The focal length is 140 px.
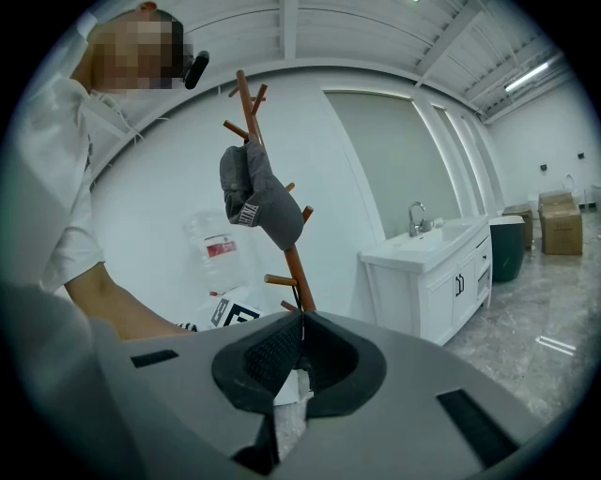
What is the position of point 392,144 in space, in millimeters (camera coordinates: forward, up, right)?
(1110, 945, 906)

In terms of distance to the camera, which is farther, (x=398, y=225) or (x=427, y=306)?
(x=398, y=225)

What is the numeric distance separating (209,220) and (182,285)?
658mm

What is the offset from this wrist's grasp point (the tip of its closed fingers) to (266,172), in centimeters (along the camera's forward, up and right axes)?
(15.9, 19.0, -6.5)

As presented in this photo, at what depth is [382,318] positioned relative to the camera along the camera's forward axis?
0.915 metres

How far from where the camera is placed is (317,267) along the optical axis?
3.136 ft

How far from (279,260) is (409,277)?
760mm

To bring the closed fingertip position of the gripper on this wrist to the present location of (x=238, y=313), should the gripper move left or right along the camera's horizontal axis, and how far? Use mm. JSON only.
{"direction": "left", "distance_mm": 101}

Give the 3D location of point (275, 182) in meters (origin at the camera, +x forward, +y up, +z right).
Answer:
(0.272, 0.116, -0.053)

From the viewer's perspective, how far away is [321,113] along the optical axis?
999 mm

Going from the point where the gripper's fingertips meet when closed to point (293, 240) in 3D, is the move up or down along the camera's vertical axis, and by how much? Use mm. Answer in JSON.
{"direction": "up", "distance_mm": 51}

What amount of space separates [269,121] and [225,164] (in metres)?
1.072

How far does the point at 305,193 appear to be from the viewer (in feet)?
3.143

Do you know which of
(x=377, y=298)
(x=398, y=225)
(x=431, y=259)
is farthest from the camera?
(x=398, y=225)

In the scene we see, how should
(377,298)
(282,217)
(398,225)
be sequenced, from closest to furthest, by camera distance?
(282,217) < (377,298) < (398,225)

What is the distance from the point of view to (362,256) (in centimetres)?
92.5

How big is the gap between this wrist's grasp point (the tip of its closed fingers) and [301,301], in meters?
0.254

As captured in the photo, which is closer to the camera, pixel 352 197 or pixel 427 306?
pixel 427 306

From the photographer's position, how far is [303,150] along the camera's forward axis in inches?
38.13

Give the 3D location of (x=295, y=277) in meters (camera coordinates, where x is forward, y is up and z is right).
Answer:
(0.338, -0.094, -0.016)

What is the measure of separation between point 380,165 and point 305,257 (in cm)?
102.8

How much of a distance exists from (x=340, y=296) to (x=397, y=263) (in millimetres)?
501

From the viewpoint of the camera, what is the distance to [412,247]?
0.777 m

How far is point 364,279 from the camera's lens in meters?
0.986

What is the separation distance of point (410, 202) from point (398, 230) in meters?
0.325

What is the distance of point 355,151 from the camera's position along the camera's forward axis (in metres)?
1.014
